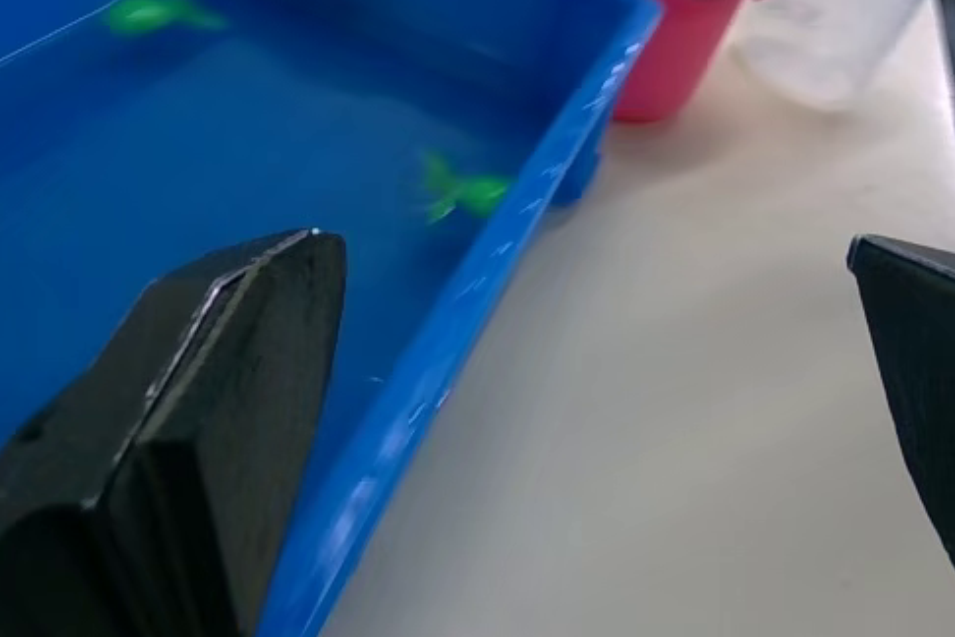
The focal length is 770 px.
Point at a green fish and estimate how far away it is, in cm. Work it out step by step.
Pixel: (134, 16)
Edge pixels: (103, 17), (202, 9)
Apparent span = √((202 - 103)² + (17 - 9)²) = 99 px
Physical span ≈ 3.6 cm
Distance = focal length × physical span / apparent span = 770 × 3.6 / 99 = 28.0 cm
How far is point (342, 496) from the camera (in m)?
0.127
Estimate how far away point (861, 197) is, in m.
0.379
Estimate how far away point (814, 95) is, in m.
0.431
